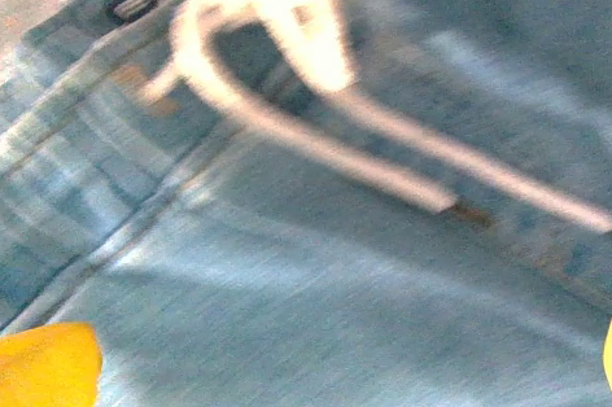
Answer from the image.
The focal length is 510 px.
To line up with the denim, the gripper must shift left.
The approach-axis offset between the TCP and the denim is 7.6 cm.
